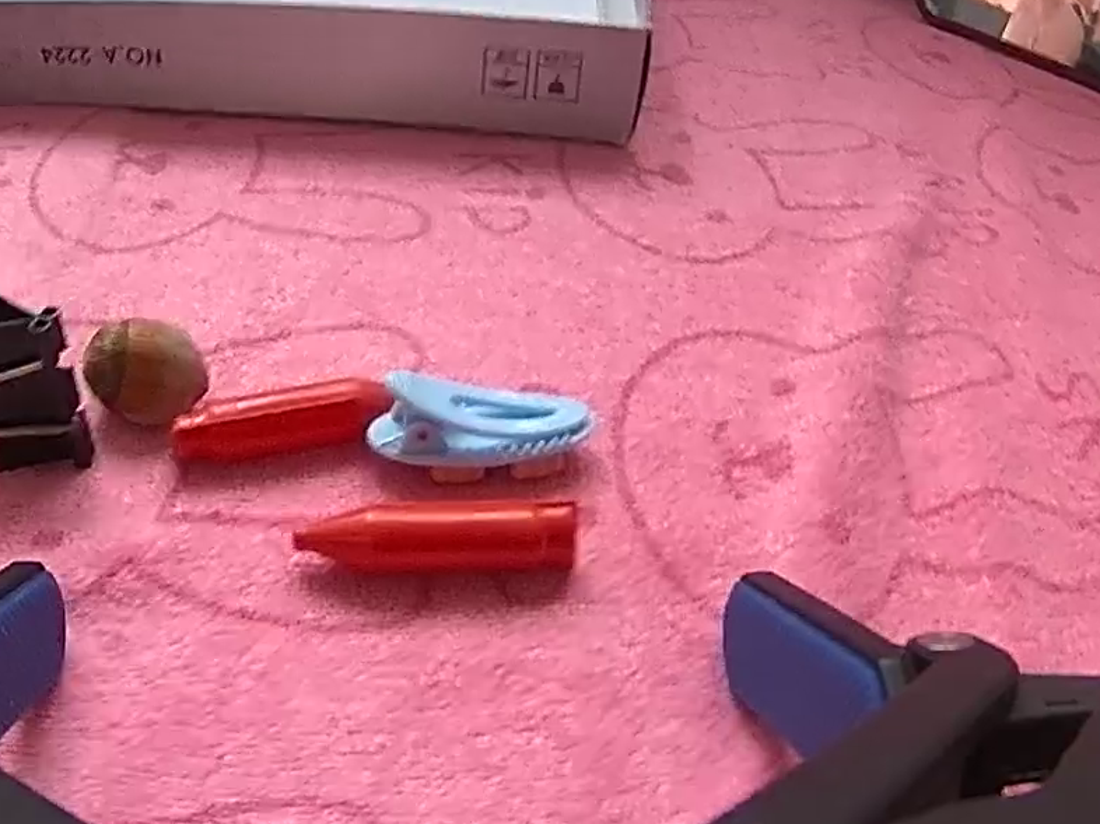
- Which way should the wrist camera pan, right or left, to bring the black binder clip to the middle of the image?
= left
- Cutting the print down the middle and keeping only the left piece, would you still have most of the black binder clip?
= yes
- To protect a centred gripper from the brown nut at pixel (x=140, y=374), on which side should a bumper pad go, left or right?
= left
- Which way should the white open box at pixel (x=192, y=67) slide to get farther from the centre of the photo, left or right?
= left
